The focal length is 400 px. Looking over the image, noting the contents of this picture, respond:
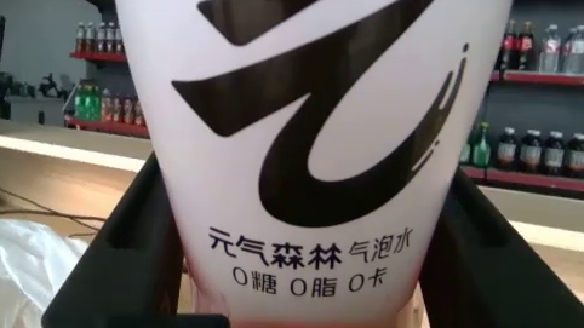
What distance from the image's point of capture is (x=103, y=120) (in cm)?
197.3

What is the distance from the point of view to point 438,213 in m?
0.08

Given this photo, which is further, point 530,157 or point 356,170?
point 530,157

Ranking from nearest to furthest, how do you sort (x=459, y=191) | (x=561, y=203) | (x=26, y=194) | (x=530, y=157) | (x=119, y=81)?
(x=459, y=191) < (x=561, y=203) < (x=26, y=194) < (x=530, y=157) < (x=119, y=81)

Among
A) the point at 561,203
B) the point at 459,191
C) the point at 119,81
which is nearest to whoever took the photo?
the point at 459,191

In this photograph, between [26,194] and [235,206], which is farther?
[26,194]

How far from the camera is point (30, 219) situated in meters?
0.73

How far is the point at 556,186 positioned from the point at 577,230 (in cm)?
137.9

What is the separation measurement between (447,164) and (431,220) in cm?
1.4

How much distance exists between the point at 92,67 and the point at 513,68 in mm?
2174

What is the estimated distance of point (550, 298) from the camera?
71 mm

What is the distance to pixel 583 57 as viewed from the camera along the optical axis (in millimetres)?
1564

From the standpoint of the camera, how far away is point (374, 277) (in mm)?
81

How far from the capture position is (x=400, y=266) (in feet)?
0.27

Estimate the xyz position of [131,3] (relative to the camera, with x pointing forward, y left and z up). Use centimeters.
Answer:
(5.8, 2.5, 2.5)

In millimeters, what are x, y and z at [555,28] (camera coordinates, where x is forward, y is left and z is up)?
(1611, -1044, 542)

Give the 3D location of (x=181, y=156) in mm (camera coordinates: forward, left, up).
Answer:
(69, 20, 1)

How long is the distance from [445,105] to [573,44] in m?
1.89

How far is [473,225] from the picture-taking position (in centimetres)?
8.9

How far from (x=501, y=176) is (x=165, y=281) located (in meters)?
1.78

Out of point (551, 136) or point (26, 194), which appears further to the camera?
point (551, 136)

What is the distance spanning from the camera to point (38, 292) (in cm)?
39.1

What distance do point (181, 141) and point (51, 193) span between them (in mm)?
832
